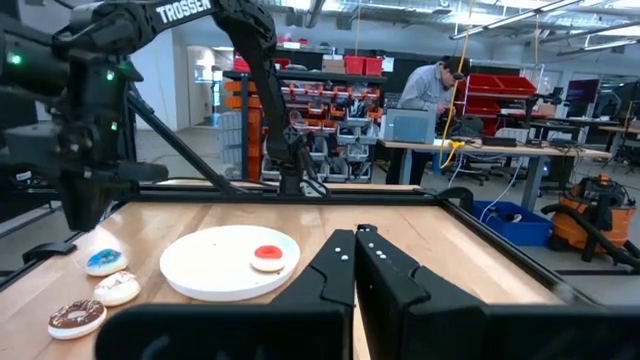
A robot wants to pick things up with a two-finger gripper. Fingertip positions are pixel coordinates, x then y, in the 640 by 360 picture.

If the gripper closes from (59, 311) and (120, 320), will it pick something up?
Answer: Yes

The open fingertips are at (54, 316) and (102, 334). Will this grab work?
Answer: Yes

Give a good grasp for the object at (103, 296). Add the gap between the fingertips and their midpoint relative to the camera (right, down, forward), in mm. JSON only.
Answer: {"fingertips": [[86, 298], [147, 296]], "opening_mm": 67, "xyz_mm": [-243, 137, 380]}

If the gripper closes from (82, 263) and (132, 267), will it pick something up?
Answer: Yes

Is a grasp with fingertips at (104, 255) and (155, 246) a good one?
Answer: No

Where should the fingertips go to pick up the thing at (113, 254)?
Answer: [[77, 272], [134, 260]]

